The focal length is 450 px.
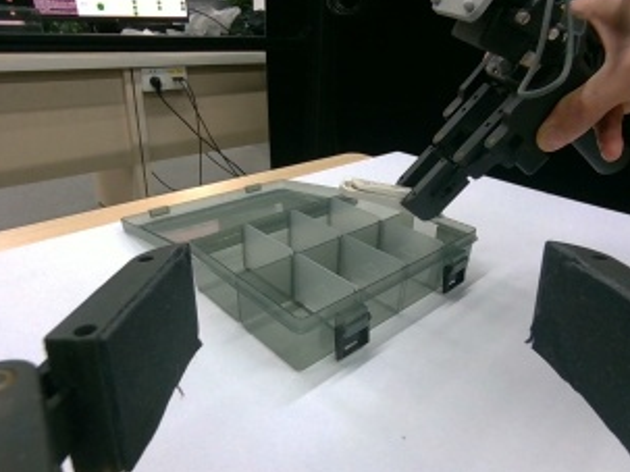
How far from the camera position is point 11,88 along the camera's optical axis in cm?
119.0

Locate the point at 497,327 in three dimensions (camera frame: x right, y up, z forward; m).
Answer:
(0.131, -0.066, 0.318)

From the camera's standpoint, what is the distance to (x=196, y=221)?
1.495 ft

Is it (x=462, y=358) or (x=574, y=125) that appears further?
(x=462, y=358)

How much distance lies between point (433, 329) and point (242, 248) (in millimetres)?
160

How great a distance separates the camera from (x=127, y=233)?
0.432 metres

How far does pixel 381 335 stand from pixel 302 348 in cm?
6.6

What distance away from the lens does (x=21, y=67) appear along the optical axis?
3.744 ft

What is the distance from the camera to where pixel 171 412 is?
242mm

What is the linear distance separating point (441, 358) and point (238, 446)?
0.137 meters

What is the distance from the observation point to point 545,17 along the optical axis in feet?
0.725

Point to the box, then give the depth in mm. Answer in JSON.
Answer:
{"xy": [296, 298], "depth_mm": 328}

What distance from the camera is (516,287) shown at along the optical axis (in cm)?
36.8

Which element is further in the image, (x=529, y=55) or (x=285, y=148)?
(x=285, y=148)

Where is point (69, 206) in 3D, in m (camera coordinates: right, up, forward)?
(-0.725, 0.086, 1.355)

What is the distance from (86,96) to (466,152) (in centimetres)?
126.6

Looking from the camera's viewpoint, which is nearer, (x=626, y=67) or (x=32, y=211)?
(x=626, y=67)

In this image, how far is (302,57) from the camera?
1.213 meters
